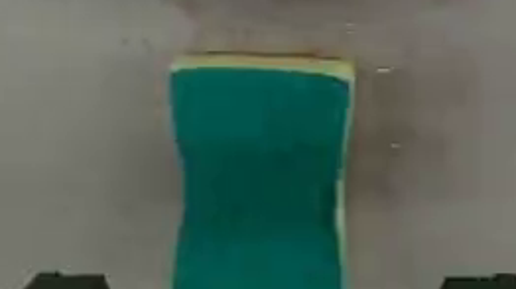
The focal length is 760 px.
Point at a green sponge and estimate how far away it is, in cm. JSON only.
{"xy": [258, 118], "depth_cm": 28.4}
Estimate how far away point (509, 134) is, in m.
0.314
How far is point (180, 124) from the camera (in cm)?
28.7
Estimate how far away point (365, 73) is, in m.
0.309
